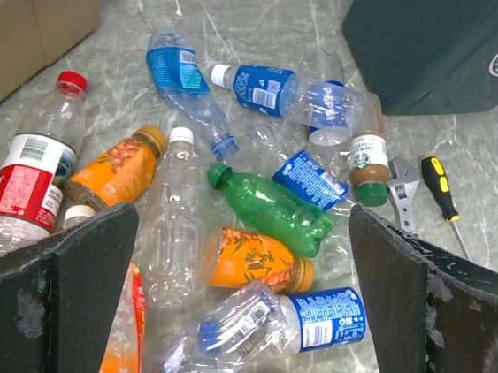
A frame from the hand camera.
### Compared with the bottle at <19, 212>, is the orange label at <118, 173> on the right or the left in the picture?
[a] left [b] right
b

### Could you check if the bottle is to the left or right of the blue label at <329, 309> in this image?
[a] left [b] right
a

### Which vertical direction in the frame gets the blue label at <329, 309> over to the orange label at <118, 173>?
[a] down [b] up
b

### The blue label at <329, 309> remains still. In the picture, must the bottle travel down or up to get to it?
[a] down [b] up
a

